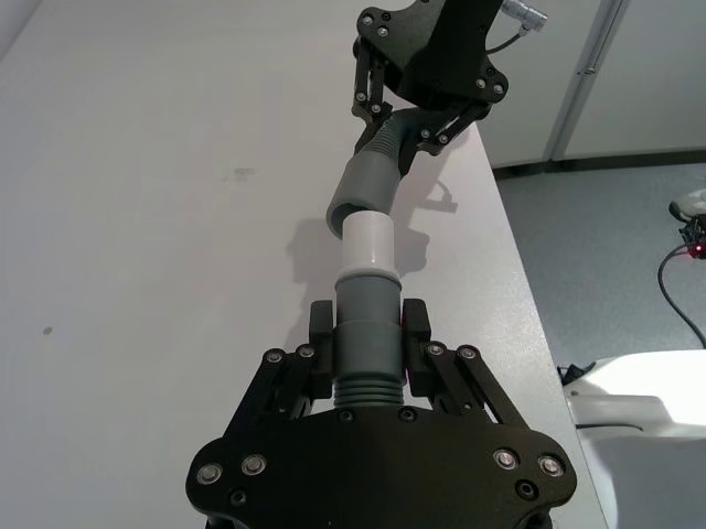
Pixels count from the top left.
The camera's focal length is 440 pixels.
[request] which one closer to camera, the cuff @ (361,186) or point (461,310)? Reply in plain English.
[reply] Weighing the cuff @ (361,186) against point (461,310) for camera distance, the nearer is the cuff @ (361,186).
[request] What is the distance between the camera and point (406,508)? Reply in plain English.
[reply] The camera sees point (406,508) at a depth of 97 mm.
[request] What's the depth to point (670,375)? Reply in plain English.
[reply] Point (670,375) is at a depth of 569 mm.
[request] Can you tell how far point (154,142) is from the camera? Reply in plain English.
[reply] In camera coordinates, point (154,142) has a depth of 400 mm.
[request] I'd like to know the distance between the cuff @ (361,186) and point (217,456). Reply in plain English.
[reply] The cuff @ (361,186) and point (217,456) are 124 mm apart.
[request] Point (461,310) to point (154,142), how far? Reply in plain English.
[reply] The 3D distance between point (461,310) and point (154,142) comes to 315 mm.
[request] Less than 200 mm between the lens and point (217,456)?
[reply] Yes
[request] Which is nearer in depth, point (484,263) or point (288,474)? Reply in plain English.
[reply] Of point (484,263) and point (288,474), the one in front from the camera's view is point (288,474).
